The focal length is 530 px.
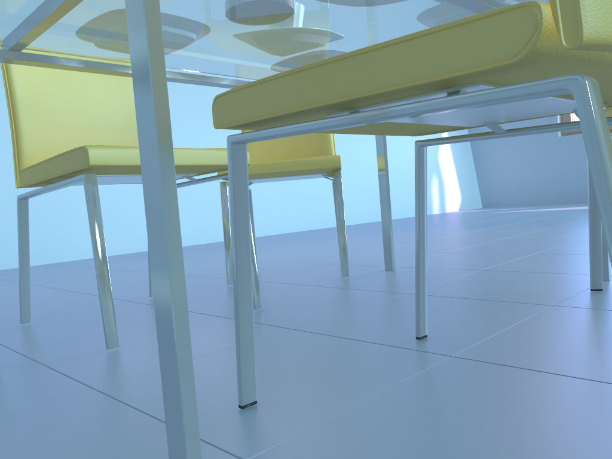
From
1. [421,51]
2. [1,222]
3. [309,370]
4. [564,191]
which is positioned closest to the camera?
[421,51]

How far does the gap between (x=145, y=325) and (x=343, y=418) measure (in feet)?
2.32

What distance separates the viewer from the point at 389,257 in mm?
1714

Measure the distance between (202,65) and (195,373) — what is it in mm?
735

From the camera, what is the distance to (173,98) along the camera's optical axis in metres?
3.67

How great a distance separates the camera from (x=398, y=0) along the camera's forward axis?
917mm

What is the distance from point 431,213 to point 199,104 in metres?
2.87

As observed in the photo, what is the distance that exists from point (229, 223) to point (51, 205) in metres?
1.95

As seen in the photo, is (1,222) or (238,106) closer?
(238,106)

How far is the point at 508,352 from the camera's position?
2.57 feet

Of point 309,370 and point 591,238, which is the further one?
point 591,238

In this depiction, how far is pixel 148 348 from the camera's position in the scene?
0.98 m

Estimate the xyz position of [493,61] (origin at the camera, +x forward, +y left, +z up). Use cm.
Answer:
(38, -13, 12)

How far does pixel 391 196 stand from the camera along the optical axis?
5200 millimetres

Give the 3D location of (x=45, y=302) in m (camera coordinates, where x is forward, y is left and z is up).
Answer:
(1.64, 0.81, -0.22)

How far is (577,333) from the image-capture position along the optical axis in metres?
0.85

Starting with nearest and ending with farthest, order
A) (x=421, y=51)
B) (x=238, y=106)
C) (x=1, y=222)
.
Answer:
(x=421, y=51) < (x=238, y=106) < (x=1, y=222)

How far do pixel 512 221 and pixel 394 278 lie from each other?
2.33m

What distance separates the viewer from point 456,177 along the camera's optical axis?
601 centimetres

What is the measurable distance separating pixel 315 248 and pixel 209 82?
1600 millimetres

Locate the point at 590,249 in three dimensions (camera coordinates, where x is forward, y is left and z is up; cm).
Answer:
(114, -61, -4)

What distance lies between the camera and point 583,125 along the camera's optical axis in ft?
1.10

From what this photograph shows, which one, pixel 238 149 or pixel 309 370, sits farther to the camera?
pixel 309 370
